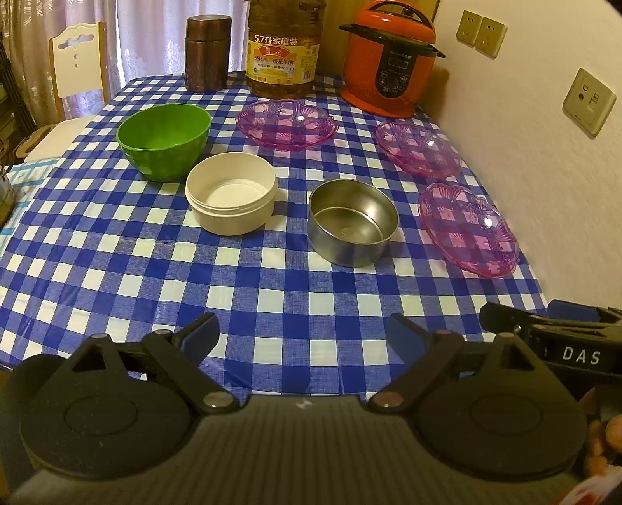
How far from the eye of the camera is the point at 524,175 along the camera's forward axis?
1.339 feet

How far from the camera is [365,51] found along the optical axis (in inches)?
20.70

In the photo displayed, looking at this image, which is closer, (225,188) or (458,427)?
(458,427)

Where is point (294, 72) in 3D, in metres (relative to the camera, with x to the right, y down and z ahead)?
(-0.020, -0.385, 0.561)

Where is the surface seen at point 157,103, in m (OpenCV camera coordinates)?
(-0.345, -0.336, 0.561)

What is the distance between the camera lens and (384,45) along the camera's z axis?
0.491 m

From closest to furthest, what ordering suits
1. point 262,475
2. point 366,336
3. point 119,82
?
1. point 262,475
2. point 366,336
3. point 119,82

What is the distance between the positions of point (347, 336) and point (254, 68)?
591 millimetres

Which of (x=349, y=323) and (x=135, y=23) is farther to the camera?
(x=135, y=23)

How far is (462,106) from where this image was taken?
56.8 cm

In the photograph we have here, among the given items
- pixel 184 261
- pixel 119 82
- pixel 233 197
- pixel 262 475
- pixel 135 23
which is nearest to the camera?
pixel 262 475

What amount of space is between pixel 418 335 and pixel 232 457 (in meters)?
0.085

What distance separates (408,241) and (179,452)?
15.29 inches

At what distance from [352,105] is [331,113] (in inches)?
3.42

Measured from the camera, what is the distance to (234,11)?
3.714ft

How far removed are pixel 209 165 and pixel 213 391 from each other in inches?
14.25

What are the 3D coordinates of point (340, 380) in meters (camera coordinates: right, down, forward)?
(0.036, 0.132, 0.260)

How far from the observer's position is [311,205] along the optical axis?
349 millimetres

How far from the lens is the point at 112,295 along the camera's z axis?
276 mm

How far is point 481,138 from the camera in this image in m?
0.519

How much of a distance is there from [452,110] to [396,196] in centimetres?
38.2

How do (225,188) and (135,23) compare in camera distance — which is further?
(135,23)

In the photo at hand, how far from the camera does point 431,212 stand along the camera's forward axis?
432 mm
